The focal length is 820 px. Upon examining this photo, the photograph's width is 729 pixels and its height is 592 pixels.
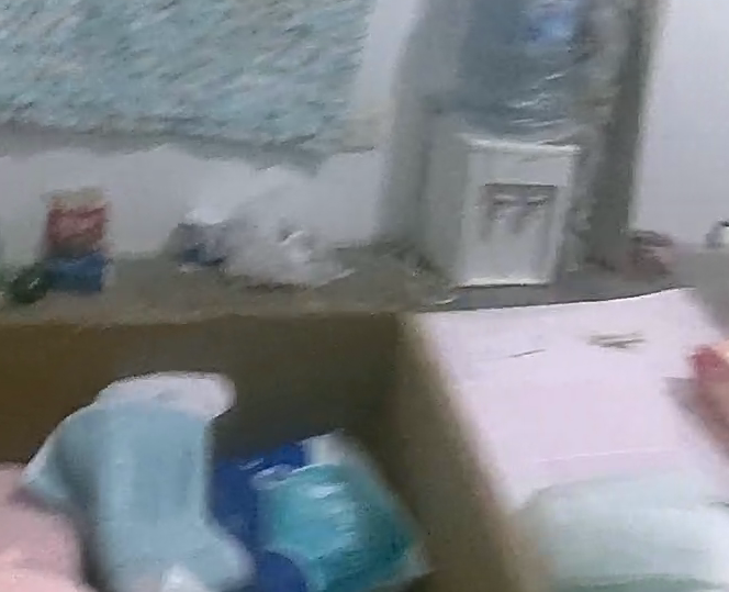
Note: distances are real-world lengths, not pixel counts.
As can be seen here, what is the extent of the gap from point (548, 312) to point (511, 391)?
0.15 m

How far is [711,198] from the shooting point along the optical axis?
213.6 cm

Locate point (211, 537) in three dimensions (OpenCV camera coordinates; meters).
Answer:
(-0.078, 0.120, 0.394)

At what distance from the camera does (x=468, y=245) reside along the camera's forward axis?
185.9 cm

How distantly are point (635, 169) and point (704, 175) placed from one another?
0.31 metres

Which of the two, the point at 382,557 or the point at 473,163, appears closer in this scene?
the point at 382,557

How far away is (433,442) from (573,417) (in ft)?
0.84

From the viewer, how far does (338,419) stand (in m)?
0.49

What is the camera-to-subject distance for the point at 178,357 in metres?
0.47

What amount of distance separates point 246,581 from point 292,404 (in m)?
0.13

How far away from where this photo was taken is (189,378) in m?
0.47

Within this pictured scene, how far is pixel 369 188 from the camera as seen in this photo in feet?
6.58

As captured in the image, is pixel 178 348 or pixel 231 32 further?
pixel 231 32

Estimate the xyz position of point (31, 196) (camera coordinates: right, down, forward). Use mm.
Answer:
(-778, -256, 1807)

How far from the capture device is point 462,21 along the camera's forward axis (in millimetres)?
1829

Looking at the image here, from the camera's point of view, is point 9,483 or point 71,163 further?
point 71,163

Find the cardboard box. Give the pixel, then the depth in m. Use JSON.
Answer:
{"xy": [451, 453], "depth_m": 0.372}

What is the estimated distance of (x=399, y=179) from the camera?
6.585 ft
